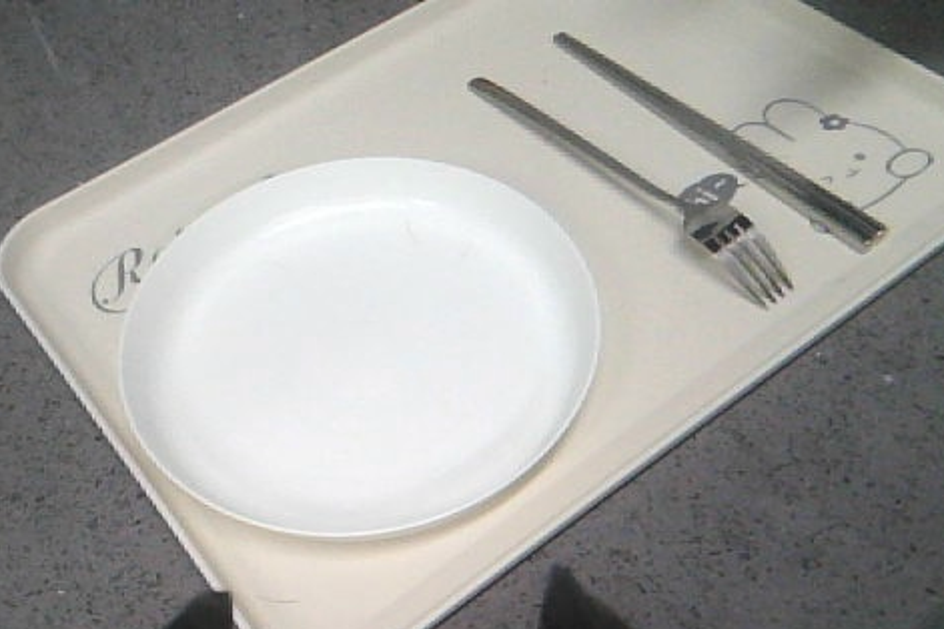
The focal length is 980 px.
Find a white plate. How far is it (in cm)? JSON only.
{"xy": [359, 345], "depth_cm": 38.9}
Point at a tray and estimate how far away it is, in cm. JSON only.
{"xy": [914, 149], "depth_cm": 42.0}
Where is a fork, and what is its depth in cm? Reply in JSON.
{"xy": [714, 225], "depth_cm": 38.7}
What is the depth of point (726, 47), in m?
0.47
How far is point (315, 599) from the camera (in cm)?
33.3
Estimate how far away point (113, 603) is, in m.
0.34
